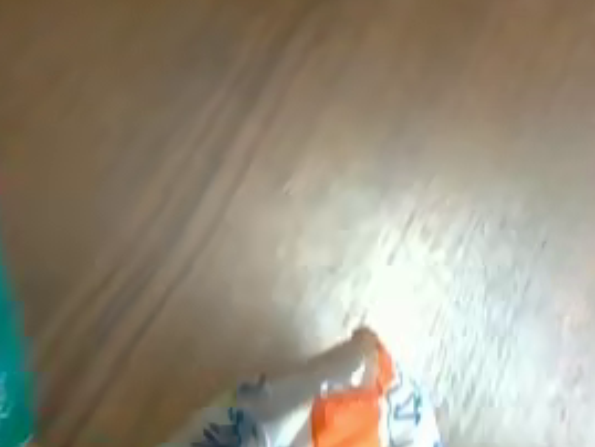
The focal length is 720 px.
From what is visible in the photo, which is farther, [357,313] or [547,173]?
[547,173]

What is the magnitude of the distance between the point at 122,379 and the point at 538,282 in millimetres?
201

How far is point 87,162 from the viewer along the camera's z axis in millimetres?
228

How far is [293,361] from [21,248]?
10.3cm

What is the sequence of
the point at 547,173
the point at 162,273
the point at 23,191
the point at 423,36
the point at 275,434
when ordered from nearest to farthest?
the point at 275,434 → the point at 23,191 → the point at 162,273 → the point at 423,36 → the point at 547,173

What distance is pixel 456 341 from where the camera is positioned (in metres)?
0.303

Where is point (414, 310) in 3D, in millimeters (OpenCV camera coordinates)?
(46, 35, 293)

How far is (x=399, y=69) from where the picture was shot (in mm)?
308

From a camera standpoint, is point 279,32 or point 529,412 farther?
point 529,412

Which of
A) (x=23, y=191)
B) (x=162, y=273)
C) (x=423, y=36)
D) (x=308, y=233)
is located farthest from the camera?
(x=423, y=36)

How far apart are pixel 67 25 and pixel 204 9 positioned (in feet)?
0.171

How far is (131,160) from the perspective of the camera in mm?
237

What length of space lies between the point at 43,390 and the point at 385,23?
201 millimetres

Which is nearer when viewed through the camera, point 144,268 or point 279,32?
point 144,268

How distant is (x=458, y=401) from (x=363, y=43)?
152 millimetres

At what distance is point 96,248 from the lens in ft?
0.740

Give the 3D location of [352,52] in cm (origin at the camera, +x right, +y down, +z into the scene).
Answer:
(2.2, -6.9, 29.5)

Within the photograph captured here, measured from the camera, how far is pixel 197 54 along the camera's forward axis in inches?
10.07

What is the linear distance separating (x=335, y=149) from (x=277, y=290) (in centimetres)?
6.2

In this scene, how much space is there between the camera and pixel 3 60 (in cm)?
21.8

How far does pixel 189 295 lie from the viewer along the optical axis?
0.241 metres

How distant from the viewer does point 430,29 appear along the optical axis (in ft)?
1.053

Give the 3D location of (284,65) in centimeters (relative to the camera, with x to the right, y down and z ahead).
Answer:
(-0.6, -6.0, 27.6)
